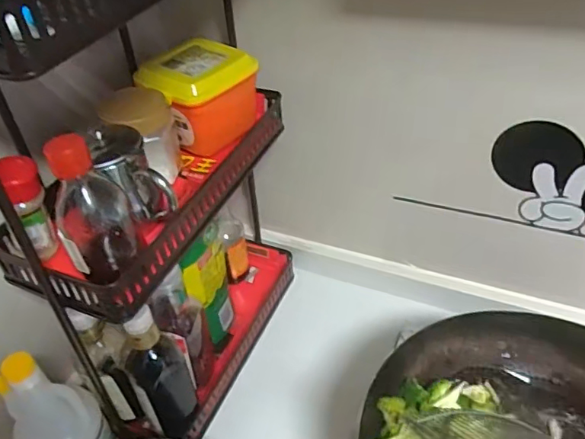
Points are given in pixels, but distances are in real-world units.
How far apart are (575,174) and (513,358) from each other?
218 mm

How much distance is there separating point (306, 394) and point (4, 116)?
500mm

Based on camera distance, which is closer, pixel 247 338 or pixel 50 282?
pixel 50 282

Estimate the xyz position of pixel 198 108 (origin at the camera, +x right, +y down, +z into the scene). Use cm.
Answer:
(-10.0, -11.8, 55.7)

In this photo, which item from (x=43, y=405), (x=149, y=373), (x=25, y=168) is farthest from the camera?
(x=149, y=373)

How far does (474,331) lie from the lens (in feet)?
1.994

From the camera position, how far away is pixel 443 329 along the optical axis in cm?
59.9

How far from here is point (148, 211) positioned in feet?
1.667

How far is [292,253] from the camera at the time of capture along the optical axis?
0.849 metres

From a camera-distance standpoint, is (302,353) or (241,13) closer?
(241,13)

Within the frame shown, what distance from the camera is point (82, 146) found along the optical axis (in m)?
0.401

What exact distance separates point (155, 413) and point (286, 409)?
0.606 feet

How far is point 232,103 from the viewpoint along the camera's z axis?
23.59 inches

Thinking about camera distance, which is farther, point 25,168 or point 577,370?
point 577,370

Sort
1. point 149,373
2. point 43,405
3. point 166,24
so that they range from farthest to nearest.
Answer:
1. point 166,24
2. point 149,373
3. point 43,405

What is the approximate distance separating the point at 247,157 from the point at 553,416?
0.428 m

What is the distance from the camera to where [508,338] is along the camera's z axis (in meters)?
0.608

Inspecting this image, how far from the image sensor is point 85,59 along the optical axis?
0.563m

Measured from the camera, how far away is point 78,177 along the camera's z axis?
1.323 ft

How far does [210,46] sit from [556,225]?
0.468 meters

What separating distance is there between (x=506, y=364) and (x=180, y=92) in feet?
1.537

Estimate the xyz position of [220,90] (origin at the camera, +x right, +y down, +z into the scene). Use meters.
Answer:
(-0.078, -0.140, 0.569)

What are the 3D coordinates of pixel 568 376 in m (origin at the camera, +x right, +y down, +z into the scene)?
(0.299, 0.170, 0.586)
